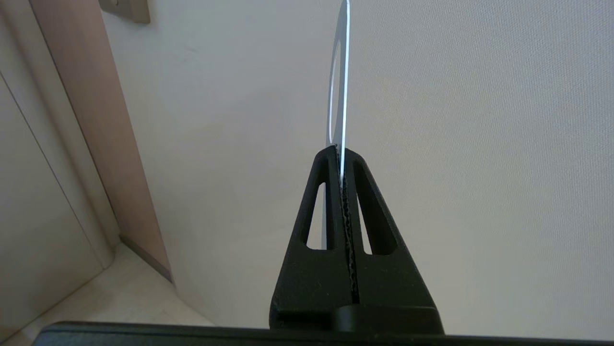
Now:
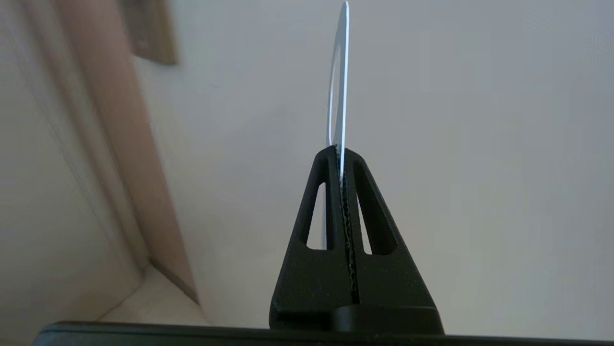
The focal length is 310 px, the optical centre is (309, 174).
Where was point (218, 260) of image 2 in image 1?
[193, 237]
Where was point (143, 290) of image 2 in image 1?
[114, 269]
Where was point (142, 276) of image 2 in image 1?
[112, 253]
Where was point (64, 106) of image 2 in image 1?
[24, 69]
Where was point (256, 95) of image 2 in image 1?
[237, 60]
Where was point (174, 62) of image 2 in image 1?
[149, 22]
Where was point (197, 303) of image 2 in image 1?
[171, 282]
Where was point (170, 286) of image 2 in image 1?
[143, 265]
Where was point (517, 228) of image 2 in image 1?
[497, 201]
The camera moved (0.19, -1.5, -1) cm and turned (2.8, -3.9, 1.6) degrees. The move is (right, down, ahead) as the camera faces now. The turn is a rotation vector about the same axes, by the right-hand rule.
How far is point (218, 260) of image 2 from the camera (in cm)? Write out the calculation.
Same point in image 1: (193, 237)
Lens distortion: small
Without the rotation = (193, 237) rotated by (-2.8, 3.9, -1.6) degrees = (217, 254)
Parallax in y = 254 - 260 = -6 px, too small to triangulate
Estimated depth ≈ 67.9 cm
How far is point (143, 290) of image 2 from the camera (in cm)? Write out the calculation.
Same point in image 1: (114, 269)
Lens distortion: small
Without the rotation = (114, 269) rotated by (-2.8, 3.9, -1.6) degrees = (142, 287)
Parallax in y = 287 - 290 = -3 px, too small to triangulate
Estimated depth ≈ 100.1 cm
